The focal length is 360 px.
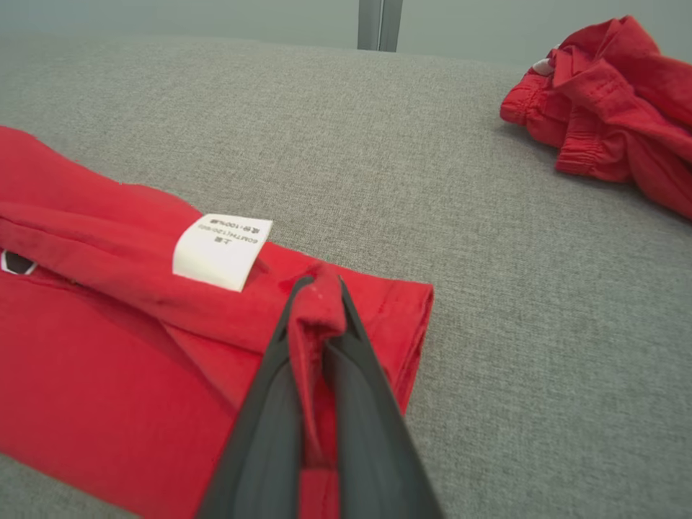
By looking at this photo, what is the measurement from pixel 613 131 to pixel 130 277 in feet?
0.826

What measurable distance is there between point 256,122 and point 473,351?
19.6cm

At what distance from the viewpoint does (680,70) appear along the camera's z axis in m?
0.183

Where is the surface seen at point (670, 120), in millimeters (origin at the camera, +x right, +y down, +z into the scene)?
(168, -73, 194)

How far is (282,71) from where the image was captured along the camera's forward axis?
0.298 meters

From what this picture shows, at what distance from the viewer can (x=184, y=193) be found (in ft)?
0.636

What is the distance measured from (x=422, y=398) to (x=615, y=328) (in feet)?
0.304

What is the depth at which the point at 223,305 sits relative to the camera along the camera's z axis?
13.6 cm

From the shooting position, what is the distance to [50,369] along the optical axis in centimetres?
13.2

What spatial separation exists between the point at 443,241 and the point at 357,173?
0.066 m

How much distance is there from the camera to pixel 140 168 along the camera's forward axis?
20.6cm

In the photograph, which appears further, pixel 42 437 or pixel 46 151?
pixel 46 151

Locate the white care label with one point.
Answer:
[222,251]

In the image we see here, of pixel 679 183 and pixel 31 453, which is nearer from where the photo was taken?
pixel 31 453

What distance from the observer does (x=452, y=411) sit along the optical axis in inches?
5.50

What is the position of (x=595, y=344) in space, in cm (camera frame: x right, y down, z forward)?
(10.5, 3.6, 15.9)

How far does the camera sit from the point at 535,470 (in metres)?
0.131
